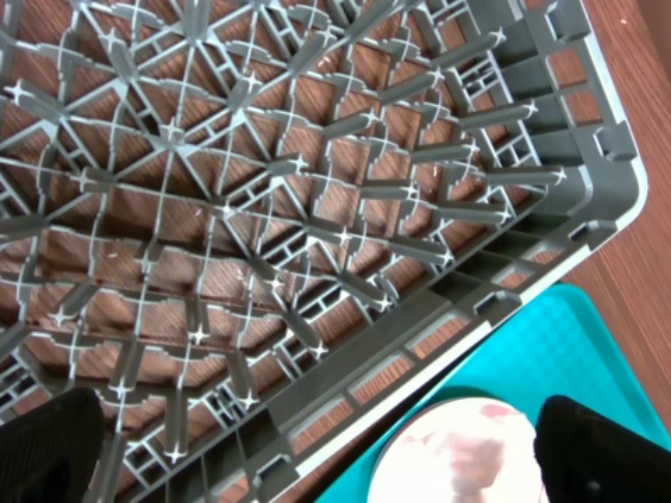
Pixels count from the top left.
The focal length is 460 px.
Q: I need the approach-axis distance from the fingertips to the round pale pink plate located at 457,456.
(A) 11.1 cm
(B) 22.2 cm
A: B
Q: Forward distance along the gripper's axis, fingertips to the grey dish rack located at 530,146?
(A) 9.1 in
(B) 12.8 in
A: B
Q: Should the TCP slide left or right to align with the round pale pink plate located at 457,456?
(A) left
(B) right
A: B
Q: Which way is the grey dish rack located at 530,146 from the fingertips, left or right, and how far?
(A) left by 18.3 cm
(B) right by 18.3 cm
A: B
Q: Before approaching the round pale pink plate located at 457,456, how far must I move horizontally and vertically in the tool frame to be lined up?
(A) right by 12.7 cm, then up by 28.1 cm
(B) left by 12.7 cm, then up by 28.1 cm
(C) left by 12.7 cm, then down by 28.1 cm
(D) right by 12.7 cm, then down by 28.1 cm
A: D
